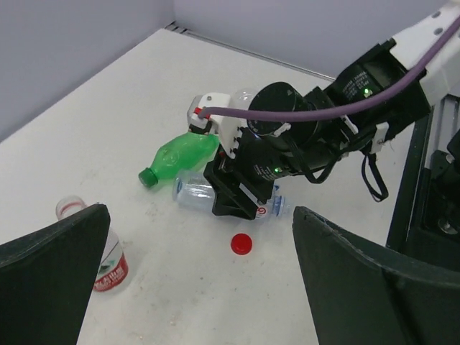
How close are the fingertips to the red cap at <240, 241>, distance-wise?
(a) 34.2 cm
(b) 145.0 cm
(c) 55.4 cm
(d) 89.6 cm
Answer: a
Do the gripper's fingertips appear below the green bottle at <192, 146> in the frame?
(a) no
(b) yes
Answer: b
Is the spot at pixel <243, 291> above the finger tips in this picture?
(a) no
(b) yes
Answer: a
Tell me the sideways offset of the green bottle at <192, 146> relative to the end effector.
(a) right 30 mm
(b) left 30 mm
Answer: b
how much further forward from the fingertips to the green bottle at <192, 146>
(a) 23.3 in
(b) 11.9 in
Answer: b
